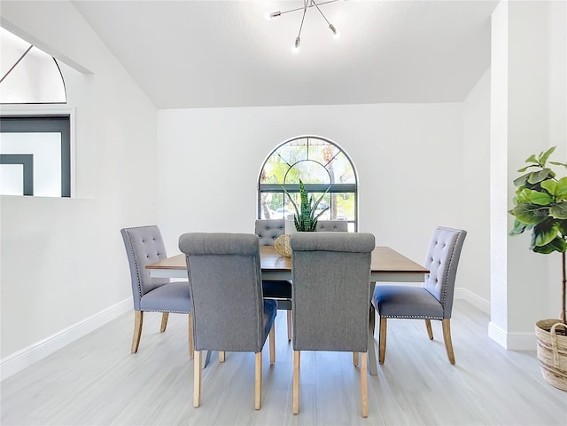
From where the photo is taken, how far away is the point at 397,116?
12.4 feet

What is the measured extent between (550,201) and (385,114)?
231 centimetres

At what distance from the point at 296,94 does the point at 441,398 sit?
3252 mm

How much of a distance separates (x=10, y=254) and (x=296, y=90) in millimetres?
3081

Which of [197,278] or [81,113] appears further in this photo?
[81,113]

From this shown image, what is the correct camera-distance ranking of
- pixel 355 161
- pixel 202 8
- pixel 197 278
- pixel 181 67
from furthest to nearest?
pixel 355 161
pixel 181 67
pixel 202 8
pixel 197 278

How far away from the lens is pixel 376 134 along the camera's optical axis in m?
3.81

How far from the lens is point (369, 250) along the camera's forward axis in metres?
1.48

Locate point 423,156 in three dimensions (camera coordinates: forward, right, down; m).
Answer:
(3.75, 1.75, -0.70)

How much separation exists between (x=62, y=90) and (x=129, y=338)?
240 cm

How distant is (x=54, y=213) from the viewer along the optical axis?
94.8 inches

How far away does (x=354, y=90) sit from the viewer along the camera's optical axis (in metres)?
3.56

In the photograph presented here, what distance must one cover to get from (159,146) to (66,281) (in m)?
2.10

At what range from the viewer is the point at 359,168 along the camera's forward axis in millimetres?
3846

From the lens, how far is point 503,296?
8.09 ft

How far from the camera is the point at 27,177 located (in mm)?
2729

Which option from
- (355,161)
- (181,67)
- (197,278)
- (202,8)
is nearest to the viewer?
(197,278)

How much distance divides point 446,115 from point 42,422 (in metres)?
4.52

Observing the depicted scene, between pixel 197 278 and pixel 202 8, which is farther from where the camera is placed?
pixel 202 8

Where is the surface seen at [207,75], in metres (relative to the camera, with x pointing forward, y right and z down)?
(3.38, -0.86, -1.55)

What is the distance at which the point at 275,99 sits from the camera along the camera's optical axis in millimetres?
3754

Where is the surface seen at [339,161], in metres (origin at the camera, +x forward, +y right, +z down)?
(3.97, 0.75, -0.68)
